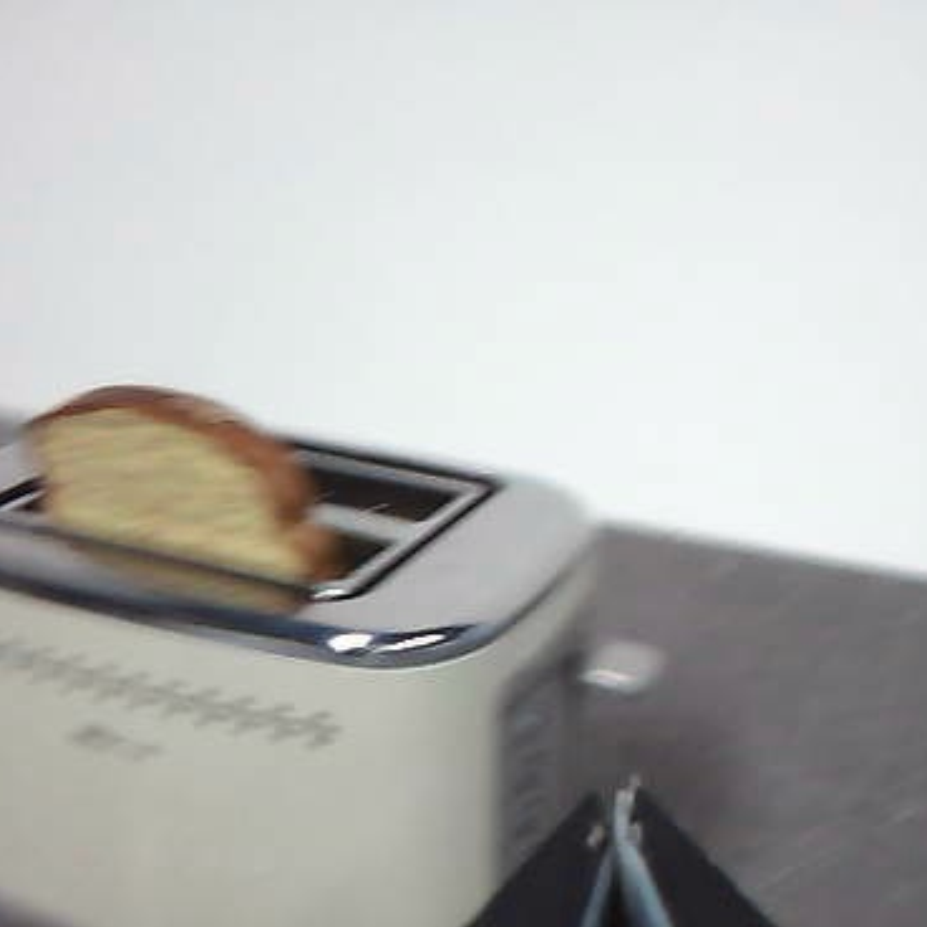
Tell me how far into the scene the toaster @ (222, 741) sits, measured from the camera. ~375 millimetres
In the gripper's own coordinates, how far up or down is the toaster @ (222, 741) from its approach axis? 107 millimetres down
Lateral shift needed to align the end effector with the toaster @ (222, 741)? 130 millimetres to the left
